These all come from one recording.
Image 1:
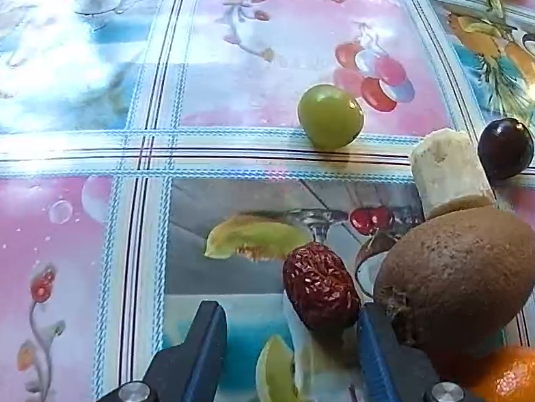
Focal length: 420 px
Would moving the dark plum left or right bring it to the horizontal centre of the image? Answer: left
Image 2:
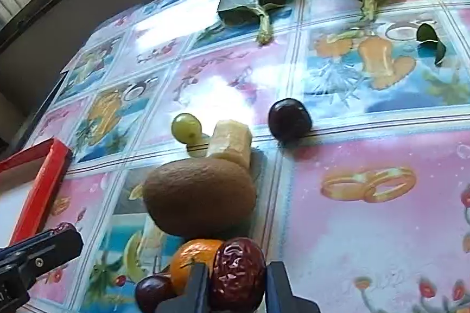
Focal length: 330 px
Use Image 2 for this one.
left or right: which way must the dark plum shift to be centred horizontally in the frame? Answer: right
